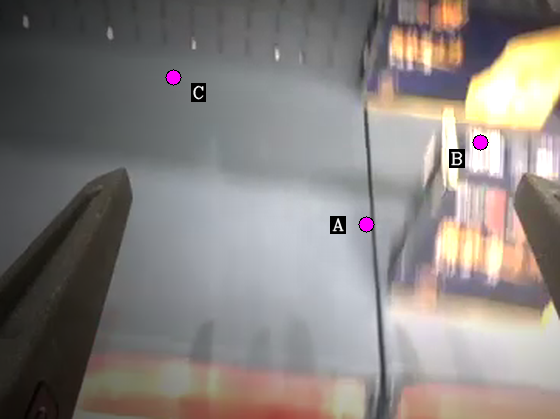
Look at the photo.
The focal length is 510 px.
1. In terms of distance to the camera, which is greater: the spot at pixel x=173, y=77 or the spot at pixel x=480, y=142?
the spot at pixel x=173, y=77
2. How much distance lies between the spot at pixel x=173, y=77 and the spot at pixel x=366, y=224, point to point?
roughly 21.9 centimetres
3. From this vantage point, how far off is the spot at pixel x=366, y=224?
roughly 34.8 centimetres
